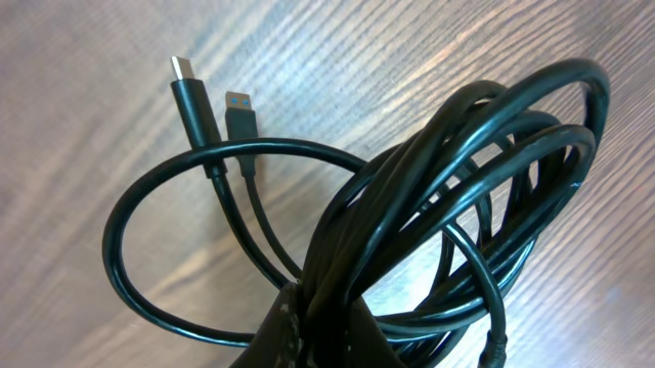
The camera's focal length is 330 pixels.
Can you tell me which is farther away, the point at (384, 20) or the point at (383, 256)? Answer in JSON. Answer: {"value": "point at (384, 20)"}
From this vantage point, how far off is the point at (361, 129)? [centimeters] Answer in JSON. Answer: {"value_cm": 25.4}
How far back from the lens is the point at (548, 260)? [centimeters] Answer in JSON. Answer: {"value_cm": 27.9}
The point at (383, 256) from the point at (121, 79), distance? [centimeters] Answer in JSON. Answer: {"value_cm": 24.0}
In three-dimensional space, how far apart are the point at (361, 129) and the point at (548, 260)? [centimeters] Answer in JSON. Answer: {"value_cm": 19.4}
